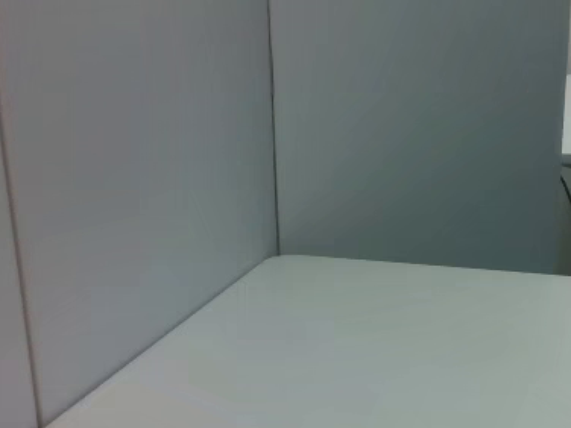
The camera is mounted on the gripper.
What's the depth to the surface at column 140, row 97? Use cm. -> roughly 67.6 centimeters
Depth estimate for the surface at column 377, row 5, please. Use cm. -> roughly 93.1 centimeters
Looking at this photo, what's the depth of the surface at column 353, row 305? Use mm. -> roughly 783 millimeters
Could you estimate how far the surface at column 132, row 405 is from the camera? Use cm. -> roughly 62.0 centimeters
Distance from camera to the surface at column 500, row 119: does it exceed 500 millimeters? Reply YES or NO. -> YES
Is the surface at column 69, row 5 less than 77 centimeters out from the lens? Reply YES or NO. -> YES
